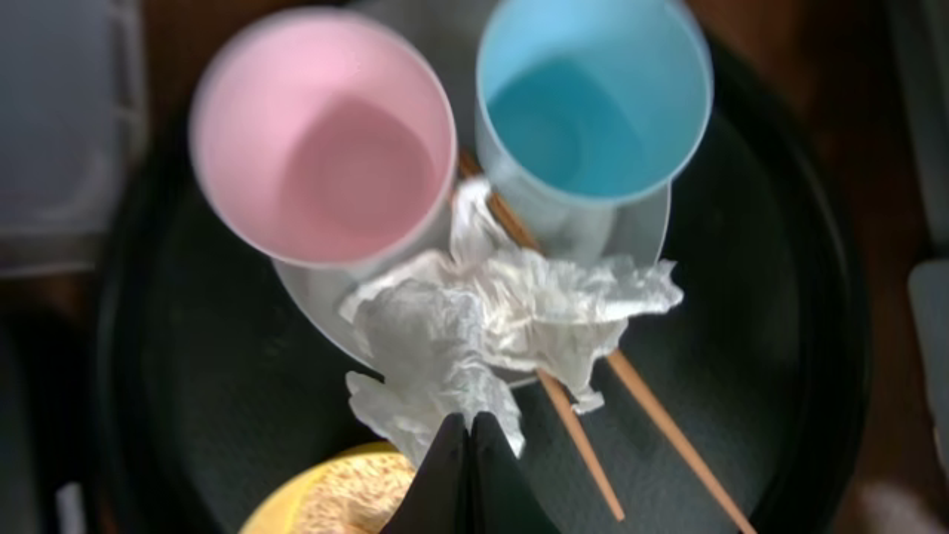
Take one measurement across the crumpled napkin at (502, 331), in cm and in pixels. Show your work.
True span: about 10.0 cm
Edge pixels: (415, 259), (595, 407)
Apparent span = sqrt((595 - 415)^2 + (407 - 259)^2) = 233 px
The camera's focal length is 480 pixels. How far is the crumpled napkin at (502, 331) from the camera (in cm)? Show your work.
Distance = focal length * true span / apparent span = 480 * 10.0 / 233 = 20.6 cm
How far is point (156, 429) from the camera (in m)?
0.220
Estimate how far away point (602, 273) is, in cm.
20.4
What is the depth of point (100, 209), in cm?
22.0
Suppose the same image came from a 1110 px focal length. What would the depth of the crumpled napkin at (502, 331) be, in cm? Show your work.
Distance = focal length * true span / apparent span = 1110 * 10.0 / 233 = 47.6 cm
